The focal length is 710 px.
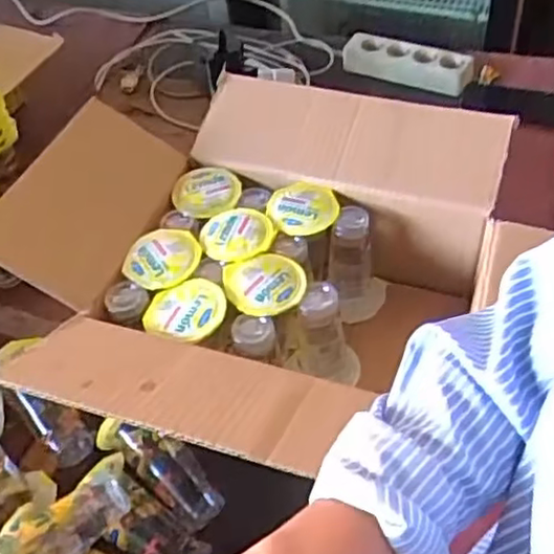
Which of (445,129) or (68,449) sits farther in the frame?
(445,129)

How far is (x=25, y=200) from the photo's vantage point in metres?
0.67

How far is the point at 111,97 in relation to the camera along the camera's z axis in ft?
3.63

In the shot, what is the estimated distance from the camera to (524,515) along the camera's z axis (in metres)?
0.35

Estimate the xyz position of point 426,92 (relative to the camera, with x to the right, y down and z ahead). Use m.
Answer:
(0.237, -0.291, 1.111)

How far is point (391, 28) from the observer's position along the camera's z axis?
141.3cm

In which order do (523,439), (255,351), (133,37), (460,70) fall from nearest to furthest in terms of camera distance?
(523,439), (255,351), (460,70), (133,37)

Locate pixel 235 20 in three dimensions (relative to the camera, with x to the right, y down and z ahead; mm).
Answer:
(-77, -472, 1307)

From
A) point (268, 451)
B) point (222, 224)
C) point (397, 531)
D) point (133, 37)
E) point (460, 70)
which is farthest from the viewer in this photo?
point (133, 37)

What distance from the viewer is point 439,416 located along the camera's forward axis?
36.6 cm

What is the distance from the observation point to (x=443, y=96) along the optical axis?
43.35 inches

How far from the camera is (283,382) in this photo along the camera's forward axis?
0.57 metres

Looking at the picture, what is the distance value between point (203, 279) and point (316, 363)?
0.14 m

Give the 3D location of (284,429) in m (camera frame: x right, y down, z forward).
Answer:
(0.005, 0.110, 0.513)

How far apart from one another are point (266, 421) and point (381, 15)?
1139 mm

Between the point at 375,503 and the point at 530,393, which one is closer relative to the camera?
the point at 375,503

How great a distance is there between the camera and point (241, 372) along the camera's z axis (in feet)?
1.89

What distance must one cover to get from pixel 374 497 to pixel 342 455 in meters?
0.04

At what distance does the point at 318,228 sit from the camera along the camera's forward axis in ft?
2.36

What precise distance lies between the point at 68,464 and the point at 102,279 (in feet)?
0.59

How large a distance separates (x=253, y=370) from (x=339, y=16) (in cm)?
107.2

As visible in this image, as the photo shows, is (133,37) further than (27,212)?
Yes

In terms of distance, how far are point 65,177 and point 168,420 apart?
30.6 centimetres
